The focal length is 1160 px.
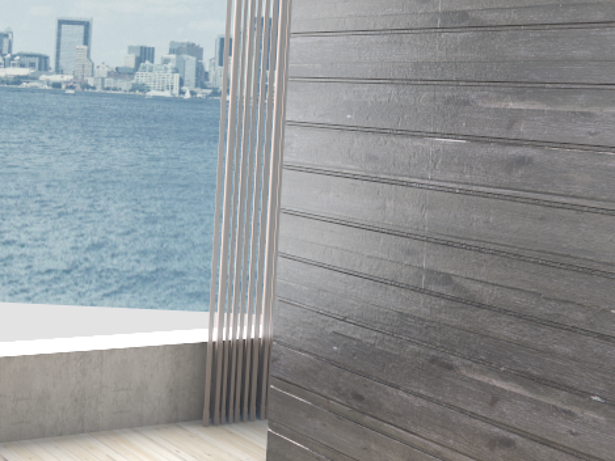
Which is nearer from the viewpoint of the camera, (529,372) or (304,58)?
(529,372)

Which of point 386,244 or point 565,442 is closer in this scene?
point 565,442

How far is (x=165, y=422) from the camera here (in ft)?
12.6

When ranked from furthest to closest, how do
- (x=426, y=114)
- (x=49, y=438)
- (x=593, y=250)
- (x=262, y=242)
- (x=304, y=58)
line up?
(x=262, y=242) > (x=49, y=438) > (x=304, y=58) > (x=426, y=114) > (x=593, y=250)

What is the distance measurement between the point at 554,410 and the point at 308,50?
1.25 m

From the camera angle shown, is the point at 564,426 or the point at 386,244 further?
the point at 386,244

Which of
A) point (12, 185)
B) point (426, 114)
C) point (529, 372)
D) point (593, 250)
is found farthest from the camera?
point (12, 185)

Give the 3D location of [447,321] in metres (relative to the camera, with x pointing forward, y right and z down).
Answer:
(2.77, 0.33, 0.21)

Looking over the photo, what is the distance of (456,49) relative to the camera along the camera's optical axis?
2717mm

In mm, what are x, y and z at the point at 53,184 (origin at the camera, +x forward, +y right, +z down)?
(32144, -7072, -1292)

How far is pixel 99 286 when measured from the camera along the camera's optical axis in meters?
32.6

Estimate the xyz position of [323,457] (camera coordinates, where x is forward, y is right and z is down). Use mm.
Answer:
(3190, 41, 607)

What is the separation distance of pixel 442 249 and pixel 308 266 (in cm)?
56

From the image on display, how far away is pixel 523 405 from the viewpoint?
257 centimetres

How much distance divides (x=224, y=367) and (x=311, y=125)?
3.33 ft

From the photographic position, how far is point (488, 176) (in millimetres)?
2642

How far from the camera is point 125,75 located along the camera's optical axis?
31940 mm

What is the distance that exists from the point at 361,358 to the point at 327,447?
295 mm

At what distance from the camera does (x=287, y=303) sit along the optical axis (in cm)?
333

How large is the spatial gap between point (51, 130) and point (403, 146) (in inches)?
1186

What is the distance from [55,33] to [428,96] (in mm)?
30194

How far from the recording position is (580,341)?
2.43 metres

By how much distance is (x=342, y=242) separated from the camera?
3.10m
